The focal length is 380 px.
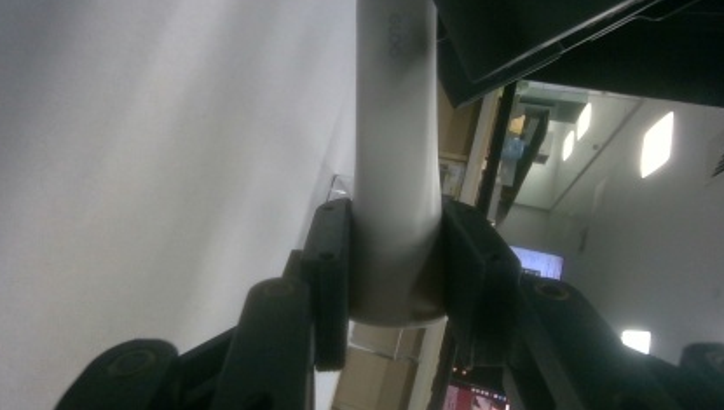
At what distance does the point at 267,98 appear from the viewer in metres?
0.205

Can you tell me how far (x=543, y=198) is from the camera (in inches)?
150.10

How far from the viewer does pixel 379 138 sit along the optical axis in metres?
0.080

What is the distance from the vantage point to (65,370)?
0.126 m

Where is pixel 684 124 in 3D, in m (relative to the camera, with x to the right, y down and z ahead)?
(2.292, -0.570, 2.679)

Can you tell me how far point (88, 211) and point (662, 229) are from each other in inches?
135.47

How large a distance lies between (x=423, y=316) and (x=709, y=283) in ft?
10.104

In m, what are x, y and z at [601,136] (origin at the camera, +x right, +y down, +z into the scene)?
(2.294, -0.654, 3.624)

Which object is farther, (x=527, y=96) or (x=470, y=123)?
(x=527, y=96)

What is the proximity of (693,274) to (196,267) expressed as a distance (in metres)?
3.158

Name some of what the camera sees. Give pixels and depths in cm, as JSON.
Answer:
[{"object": "stick", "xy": [396, 126], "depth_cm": 7.9}]

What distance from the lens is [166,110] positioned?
14.4cm

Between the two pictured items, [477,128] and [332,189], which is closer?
[332,189]

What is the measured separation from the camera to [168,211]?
15.5 cm

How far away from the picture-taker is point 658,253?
271.9 centimetres

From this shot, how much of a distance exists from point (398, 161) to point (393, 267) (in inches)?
0.87

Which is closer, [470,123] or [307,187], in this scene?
[307,187]

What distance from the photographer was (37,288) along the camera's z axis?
113 mm
